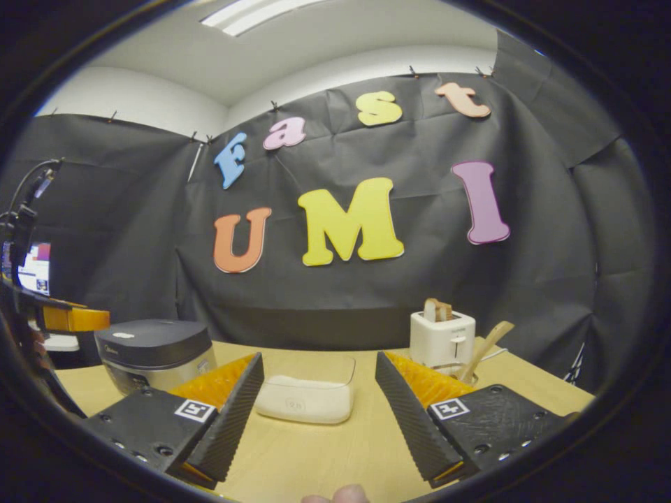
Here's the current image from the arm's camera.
Next: depth of pixel [171, 188] minus depth of pixel [316, 173]. I need it in centimeters. Just the number.

17.5

Next: depth of pixel [229, 135] minus depth of pixel [297, 262]. I need it in centimeters. Just the number.

31.4

Next: depth of pixel [199, 320] minus depth of pixel [322, 288]. I need it in centimeters. Just the number.

21.5

How far back from the lens is pixel [238, 293], in centimeters? Just the number.

94.7

In three-dimensional space, how far apart are pixel [199, 320] and pixel [322, 288], in centimeters? Just the number.

76.7

Tell me the distance between pixel [297, 262] and pixel [171, 188]. I need it in centimeters. Just the number.

98.4

